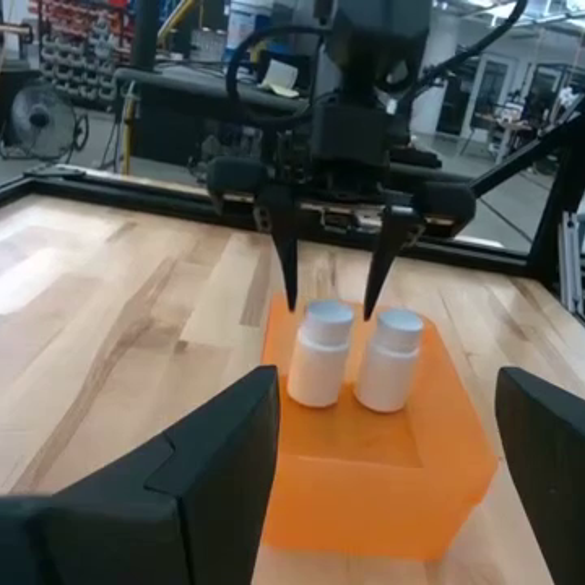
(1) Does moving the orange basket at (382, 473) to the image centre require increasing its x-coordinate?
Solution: no
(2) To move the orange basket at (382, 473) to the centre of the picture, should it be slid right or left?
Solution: left
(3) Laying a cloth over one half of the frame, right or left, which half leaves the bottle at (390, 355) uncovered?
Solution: left
